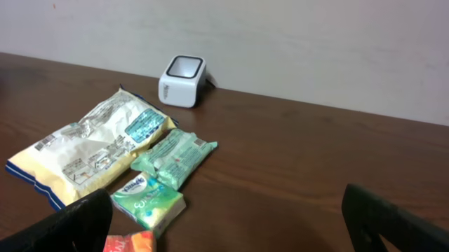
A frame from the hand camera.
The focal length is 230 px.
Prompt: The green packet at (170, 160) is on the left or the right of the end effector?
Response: left

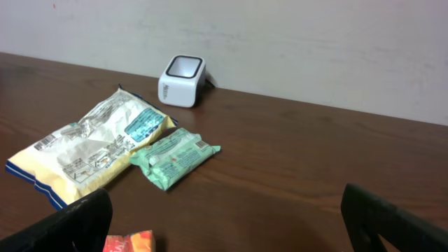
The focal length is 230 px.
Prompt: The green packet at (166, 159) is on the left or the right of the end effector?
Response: left

